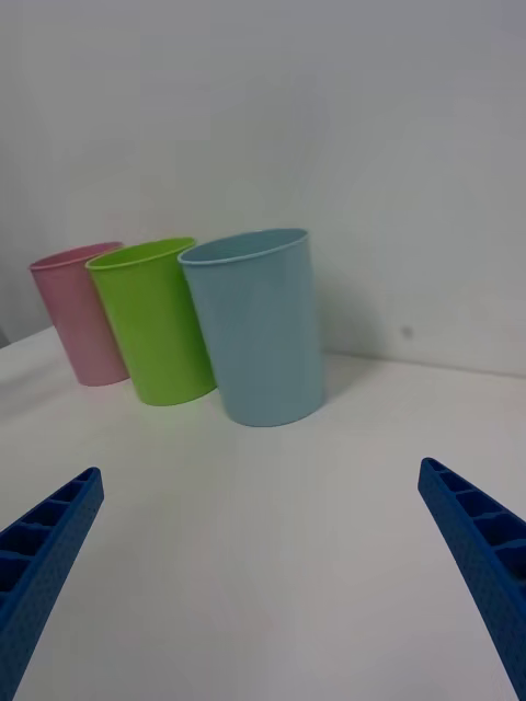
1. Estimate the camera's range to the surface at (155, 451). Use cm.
54.4 cm.
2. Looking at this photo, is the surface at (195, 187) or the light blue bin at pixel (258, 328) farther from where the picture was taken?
The surface at (195, 187).
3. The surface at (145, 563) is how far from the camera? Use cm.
39.6 cm.
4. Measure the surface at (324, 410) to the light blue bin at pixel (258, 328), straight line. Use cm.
15.4 cm.
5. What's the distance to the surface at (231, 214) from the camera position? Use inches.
25.8 in.
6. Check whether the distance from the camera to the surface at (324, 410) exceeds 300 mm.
Yes.
